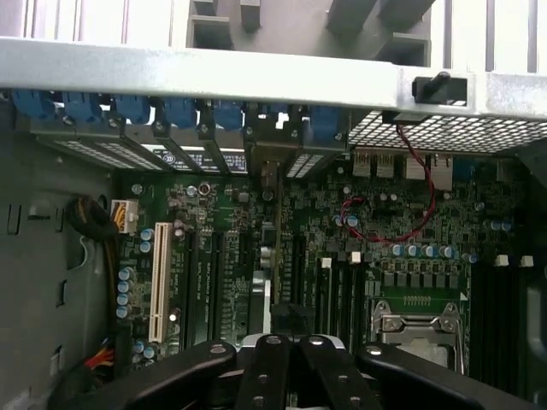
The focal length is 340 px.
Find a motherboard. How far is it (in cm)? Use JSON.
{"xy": [209, 231], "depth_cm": 25.8}
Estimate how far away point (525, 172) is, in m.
0.271
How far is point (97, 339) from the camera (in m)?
0.237
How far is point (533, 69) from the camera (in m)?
0.299
